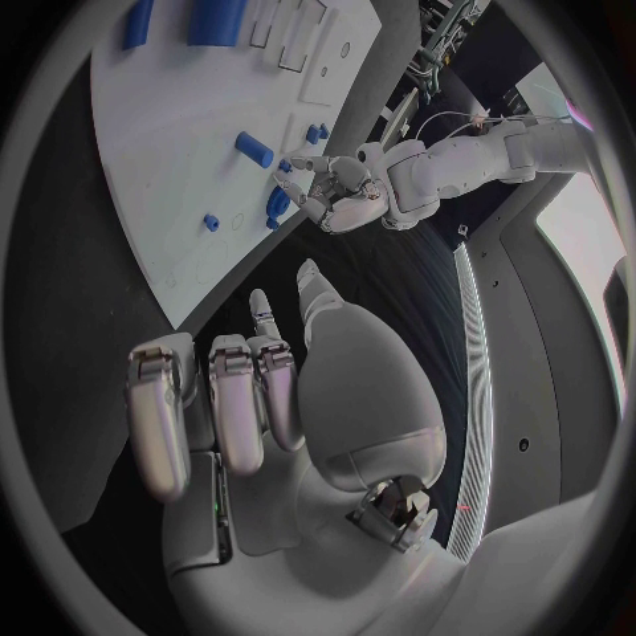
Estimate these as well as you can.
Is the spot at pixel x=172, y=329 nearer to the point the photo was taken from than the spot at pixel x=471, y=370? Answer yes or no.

Yes

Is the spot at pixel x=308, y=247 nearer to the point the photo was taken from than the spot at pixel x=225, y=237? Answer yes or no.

No

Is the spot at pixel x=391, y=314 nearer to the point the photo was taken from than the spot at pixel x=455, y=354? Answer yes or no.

Yes

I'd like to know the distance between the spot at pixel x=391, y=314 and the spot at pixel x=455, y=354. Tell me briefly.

That's roughly 884 millimeters.

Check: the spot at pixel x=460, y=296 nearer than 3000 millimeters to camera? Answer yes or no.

Yes

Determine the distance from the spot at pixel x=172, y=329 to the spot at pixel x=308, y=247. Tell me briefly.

Roughly 797 millimeters.

